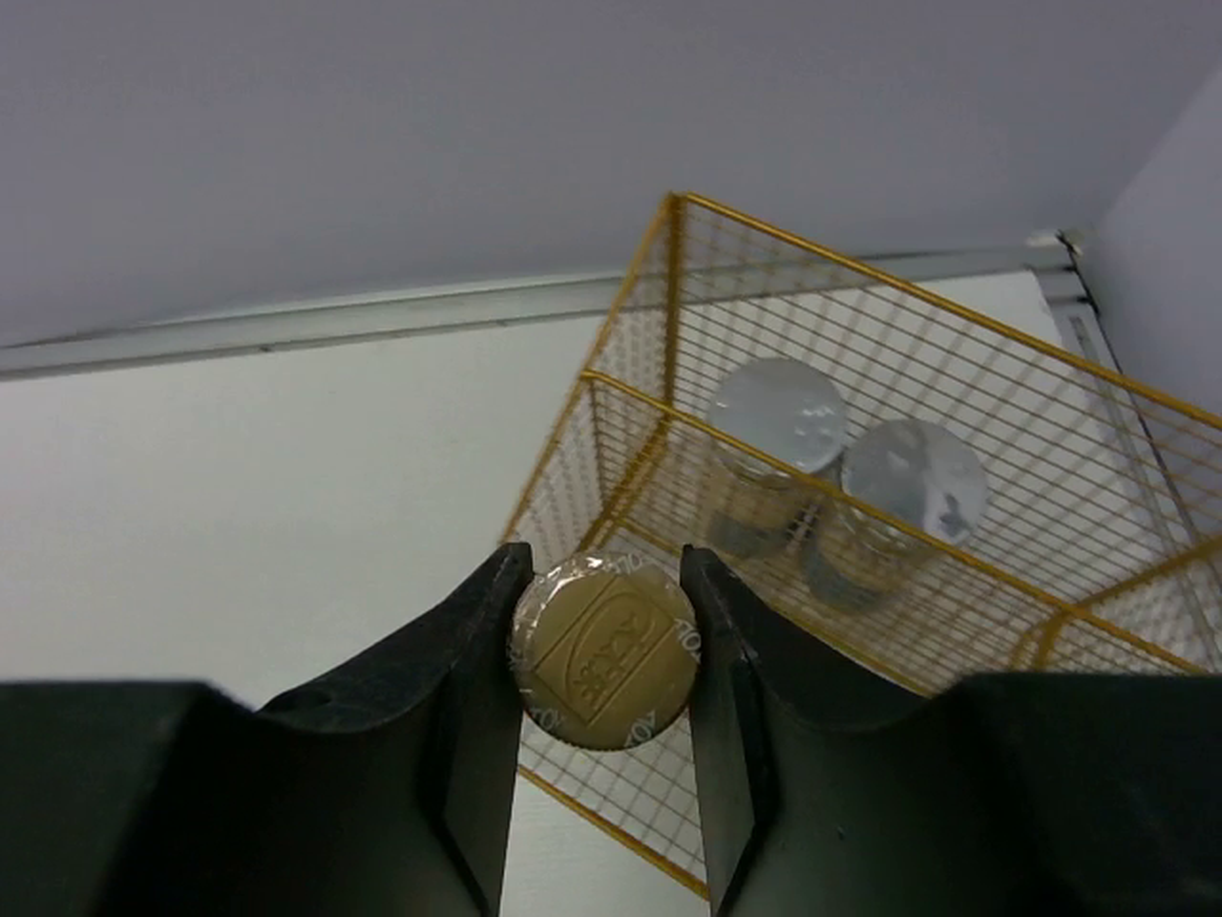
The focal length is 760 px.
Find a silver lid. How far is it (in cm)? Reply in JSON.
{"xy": [909, 467], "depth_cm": 29.9}
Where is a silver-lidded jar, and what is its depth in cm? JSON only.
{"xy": [778, 405], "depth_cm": 31.4}
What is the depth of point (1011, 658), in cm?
43.4
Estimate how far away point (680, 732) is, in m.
0.433
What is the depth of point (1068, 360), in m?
0.261
